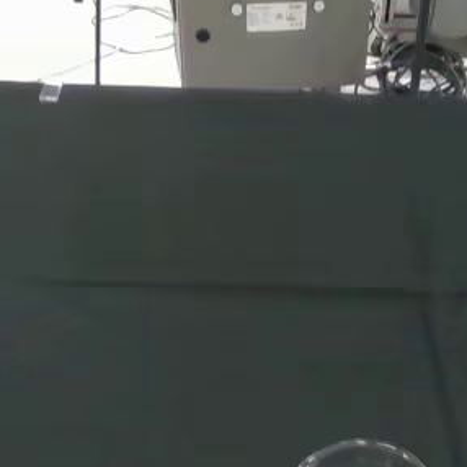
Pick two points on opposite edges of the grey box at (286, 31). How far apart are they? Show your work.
True span ≈ 41.0 cm
Endpoints: (177, 31), (368, 31)
Span in the image = 368 − 177 = 191 px
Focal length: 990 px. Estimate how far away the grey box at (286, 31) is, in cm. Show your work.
Depth = focal length × true span ÷ span in the image = 990 × 41.0 ÷ 191 = 212.5 cm
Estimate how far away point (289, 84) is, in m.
2.214
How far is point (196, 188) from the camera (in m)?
0.882
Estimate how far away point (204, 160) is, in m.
0.918
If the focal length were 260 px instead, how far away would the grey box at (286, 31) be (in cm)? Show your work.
Depth = focal length × true span ÷ span in the image = 260 × 41.0 ÷ 191 = 55.8 cm
